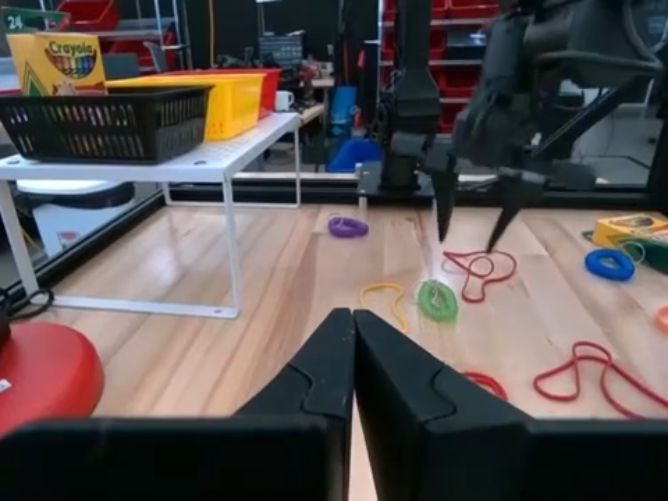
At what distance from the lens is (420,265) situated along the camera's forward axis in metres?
0.498

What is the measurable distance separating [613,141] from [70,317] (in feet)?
14.103

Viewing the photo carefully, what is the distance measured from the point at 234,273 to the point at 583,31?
31.7 cm

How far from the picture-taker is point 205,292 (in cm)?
44.3

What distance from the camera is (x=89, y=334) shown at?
1.239ft

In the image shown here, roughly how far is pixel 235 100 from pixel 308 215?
241 millimetres

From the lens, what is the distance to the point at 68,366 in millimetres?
297

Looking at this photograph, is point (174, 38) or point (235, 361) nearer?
point (235, 361)

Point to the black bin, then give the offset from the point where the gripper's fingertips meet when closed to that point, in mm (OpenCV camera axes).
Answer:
(100,125), offset (-182, -115, 224)

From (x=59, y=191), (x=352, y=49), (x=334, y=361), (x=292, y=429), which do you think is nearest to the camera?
(x=292, y=429)

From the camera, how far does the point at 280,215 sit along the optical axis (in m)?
0.653

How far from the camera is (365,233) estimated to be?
1.900ft

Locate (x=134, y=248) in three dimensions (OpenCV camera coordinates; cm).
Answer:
(-24.7, -0.3, 54.4)

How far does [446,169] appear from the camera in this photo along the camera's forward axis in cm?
43.1

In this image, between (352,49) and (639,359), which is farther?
(352,49)

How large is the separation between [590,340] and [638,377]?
47 mm

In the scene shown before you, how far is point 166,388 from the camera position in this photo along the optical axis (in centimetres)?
31.5

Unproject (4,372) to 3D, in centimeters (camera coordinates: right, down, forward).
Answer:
(-22.0, 8.2, 28.8)
